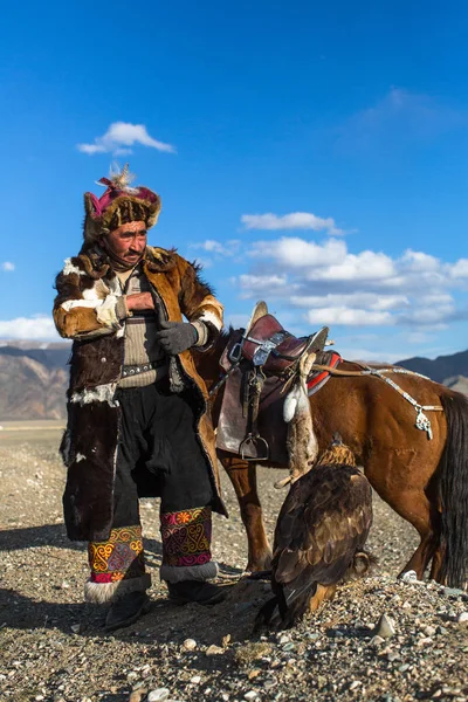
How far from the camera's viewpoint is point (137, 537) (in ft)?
13.0

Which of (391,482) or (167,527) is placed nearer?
(167,527)

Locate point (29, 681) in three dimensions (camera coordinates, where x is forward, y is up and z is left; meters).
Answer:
(3.25, -1.46, 0.90)

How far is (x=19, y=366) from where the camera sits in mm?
78875

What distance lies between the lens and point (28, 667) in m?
3.43

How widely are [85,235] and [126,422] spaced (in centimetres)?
103

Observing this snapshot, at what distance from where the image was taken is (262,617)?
327cm

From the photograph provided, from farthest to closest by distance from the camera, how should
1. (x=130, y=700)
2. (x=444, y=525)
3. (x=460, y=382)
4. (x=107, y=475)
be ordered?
(x=460, y=382) > (x=444, y=525) > (x=107, y=475) > (x=130, y=700)

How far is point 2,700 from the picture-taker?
3.07 m

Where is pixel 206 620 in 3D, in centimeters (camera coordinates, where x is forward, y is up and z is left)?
(374, -137, 14)

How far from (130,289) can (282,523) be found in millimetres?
1483

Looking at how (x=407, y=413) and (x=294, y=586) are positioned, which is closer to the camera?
(x=294, y=586)

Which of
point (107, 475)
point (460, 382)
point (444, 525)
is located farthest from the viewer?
point (460, 382)

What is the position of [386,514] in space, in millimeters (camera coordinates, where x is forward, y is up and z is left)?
(9484, -2107, -1971)

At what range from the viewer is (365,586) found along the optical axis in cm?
355

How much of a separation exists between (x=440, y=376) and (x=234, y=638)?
222ft

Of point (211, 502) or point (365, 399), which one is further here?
point (365, 399)

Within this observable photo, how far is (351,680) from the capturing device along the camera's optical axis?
2514 millimetres

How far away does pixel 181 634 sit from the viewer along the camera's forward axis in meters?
3.57

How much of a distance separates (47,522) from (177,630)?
4.69 m

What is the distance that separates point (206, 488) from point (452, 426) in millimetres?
1905

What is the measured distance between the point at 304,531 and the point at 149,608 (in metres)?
1.20

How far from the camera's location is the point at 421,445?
493 centimetres
